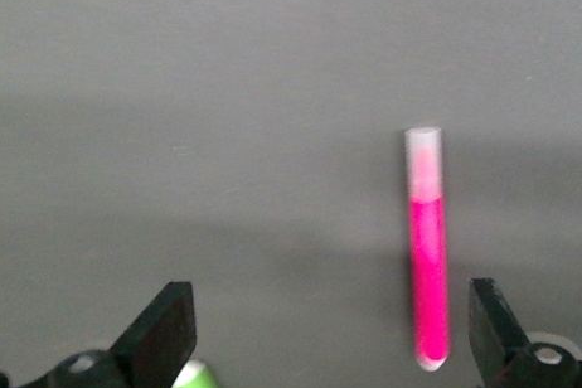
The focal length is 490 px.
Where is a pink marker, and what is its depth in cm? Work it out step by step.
Location: (423, 141)
Opposite edges: (410, 250), (444, 248)
Span in pixels = sqrt((444 - 410)^2 + (250 - 248)^2) = 34 px
Actual span: about 1.8 cm
Distance from the camera = focal length * actual span / span in pixels = 490 * 1.8 / 34 = 25.9 cm
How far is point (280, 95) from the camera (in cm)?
24.8
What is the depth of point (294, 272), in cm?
26.7
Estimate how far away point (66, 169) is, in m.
0.259
